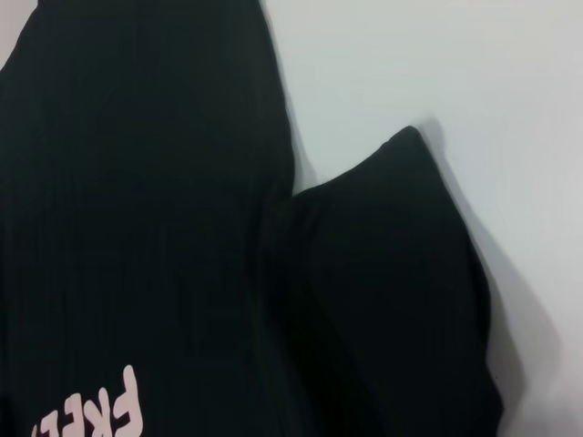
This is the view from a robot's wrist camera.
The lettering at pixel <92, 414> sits 39.2cm from the camera.
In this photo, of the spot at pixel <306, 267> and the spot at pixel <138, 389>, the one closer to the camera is the spot at pixel <306, 267>.
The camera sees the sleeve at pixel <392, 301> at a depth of 23.4cm.
